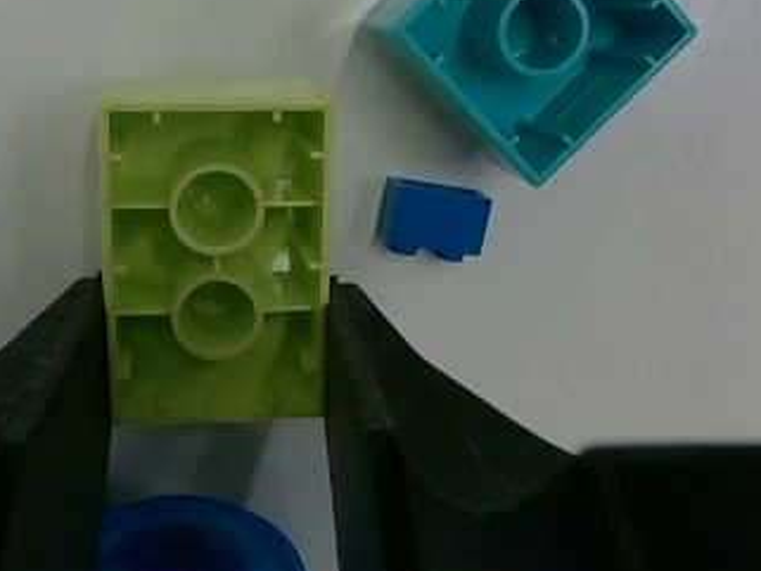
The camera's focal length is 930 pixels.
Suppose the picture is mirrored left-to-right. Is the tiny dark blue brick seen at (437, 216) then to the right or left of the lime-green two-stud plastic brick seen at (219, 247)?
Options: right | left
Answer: left
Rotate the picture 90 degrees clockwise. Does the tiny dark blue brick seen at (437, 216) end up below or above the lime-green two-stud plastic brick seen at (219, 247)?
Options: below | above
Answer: below
